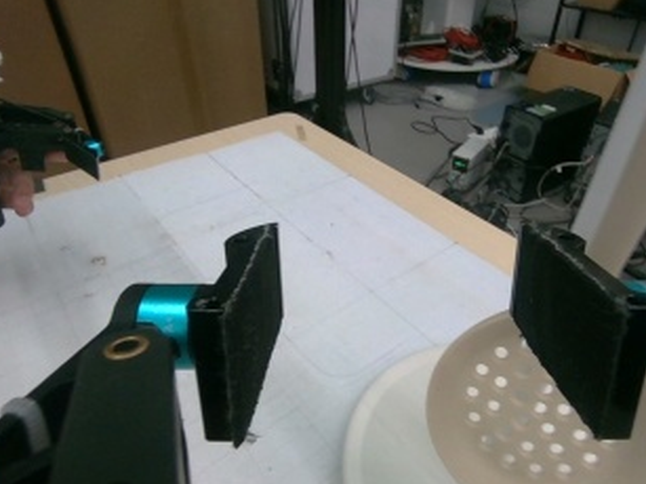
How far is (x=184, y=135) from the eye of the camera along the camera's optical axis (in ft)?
6.512

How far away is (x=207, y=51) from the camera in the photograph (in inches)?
73.54

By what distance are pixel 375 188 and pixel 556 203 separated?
1372mm

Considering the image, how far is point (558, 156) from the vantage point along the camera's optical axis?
1647 mm

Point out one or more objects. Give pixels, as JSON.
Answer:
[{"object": "spoon", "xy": [527, 407]}]

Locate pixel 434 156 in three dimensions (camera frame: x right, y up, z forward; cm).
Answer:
(51.2, 39.1, 206.5)

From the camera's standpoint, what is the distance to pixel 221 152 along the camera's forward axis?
27.99 inches

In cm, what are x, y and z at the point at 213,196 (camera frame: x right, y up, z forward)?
(-14.3, 6.0, 61.1)

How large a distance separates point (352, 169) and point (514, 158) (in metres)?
1.197

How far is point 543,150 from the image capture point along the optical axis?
1.591 meters

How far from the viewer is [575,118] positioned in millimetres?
1580

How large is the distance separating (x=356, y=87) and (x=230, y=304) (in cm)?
264.8

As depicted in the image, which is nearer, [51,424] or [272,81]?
[51,424]

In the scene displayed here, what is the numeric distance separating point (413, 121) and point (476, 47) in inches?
32.12

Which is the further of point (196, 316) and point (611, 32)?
point (611, 32)

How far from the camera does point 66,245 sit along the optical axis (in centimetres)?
53.6

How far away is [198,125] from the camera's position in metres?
2.001

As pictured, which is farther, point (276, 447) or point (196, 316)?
point (276, 447)
